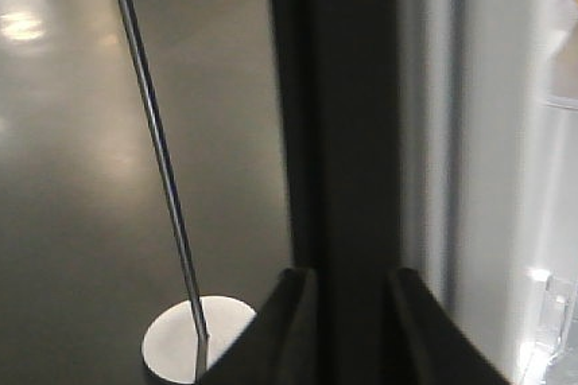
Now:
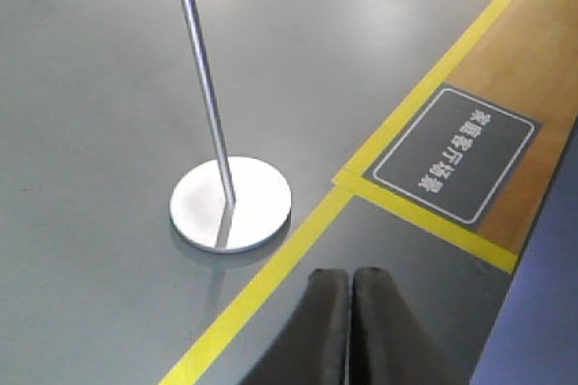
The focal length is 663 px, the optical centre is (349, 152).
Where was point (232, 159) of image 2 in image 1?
[201, 298]
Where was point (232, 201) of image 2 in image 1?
[205, 337]
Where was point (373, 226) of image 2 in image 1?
hidden
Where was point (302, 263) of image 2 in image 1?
hidden
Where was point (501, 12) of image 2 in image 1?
hidden
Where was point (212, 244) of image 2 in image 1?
[191, 381]
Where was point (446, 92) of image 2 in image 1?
hidden
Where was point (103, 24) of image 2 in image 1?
[41, 211]
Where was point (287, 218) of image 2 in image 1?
hidden
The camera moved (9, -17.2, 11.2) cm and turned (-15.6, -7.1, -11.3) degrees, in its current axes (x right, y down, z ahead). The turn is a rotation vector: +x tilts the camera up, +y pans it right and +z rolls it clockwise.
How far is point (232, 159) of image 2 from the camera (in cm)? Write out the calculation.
In image 1: (201, 298)
Lens distortion: small
With the camera's turn undone = (201, 298) rotated by (15.6, 7.1, 11.3) degrees = (280, 92)
Parallax in y = 92 - 159 = -67 px
Pixels from centre = 92 - 152 = -60 px
Depth = (focal length * move down - pixels from centre * move ahead) / parallax = (663 * (-17.2) - (-60) * 11.2) / (-67) = (-11403.6 - (-672)) / (-67) = -10731.6 / (-67) = 160.2 cm
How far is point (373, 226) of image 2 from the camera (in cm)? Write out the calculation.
In image 1: hidden, so can't triangulate
Estimated depth: about 150.1 cm
